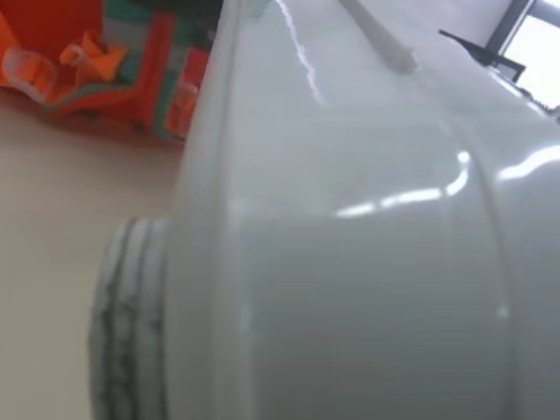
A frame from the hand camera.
1. What's the camera's distance to the surface at (213, 368), in cm?
5.2 centimetres
2. the surface at (202, 171) further than 9 centimetres from cam
no
3. Camera distance of the surface at (210, 332), in cm?
5.3 centimetres
4. What is the distance between the surface at (199, 243) and the surface at (213, 368), measured point to point, in cm?
1.2 centimetres
5. Estimate how far the surface at (518, 386) lies from the surface at (202, 171) in the physical scene. [cm]
3.6 centimetres
6. Determine the distance from the surface at (210, 332) to the surface at (216, 165). [cm]
1.8 centimetres
7. I'd like the distance from the camera to the surface at (216, 165). [cm]
6.3 centimetres
8. Need depth of the surface at (185, 195) from the camera. [cm]
6.5 centimetres
